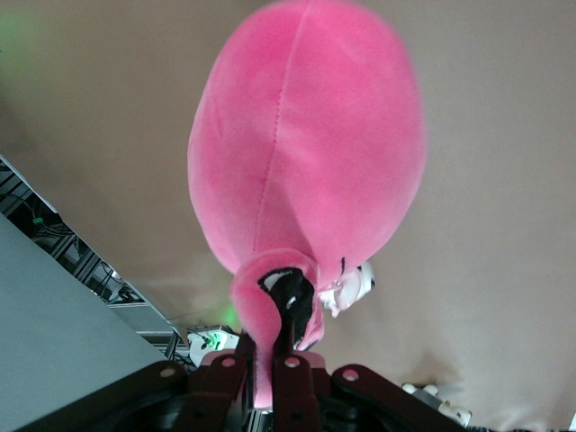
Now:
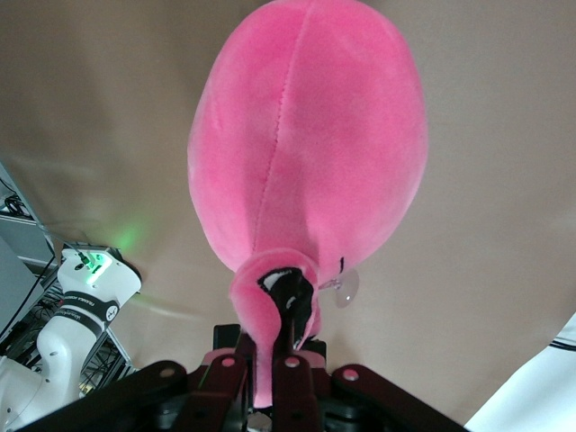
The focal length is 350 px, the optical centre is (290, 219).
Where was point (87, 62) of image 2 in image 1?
[186, 217]
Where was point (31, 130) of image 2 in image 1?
[153, 263]
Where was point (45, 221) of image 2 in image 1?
[170, 318]
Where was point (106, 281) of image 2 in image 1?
hidden
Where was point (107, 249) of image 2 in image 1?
[220, 327]
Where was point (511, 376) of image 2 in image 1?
out of view
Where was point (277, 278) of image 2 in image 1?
moved
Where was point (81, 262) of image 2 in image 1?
[204, 342]
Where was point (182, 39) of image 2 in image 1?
hidden
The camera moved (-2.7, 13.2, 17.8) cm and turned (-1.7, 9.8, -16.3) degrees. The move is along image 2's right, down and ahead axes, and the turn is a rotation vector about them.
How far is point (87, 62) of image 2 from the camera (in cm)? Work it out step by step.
Same point in image 1: (186, 217)
Lens distortion: small
Without the rotation = (186, 217) rotated by (1.7, -9.8, 16.3) degrees = (124, 166)
Shift in y = 166 − 62 = 104 px
Pixels from centre = 166 − 219 = -53 px
Depth = (focal length × move down − pixels from centre × move ahead) ÷ shift = (350 × 13.2 − (-53) × 17.8) ÷ 104 = (4620 − (-943.4)) ÷ 104 = 5563.4 ÷ 104 = 53.5 cm
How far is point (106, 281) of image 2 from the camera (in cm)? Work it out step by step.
Same point in image 1: hidden, so can't triangulate
Depth ≈ 85.3 cm
